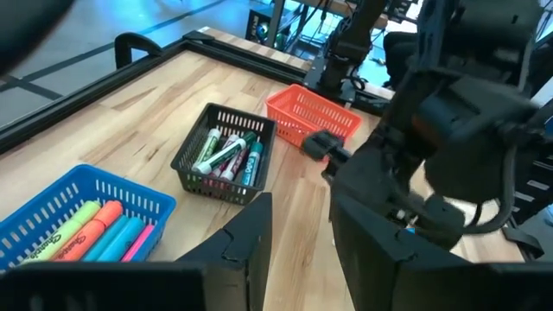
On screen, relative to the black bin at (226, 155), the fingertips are lower.
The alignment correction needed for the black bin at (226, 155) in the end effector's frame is 8.3 cm left and 7.4 cm down.
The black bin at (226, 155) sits 29.5 cm from the gripper's fingertips.
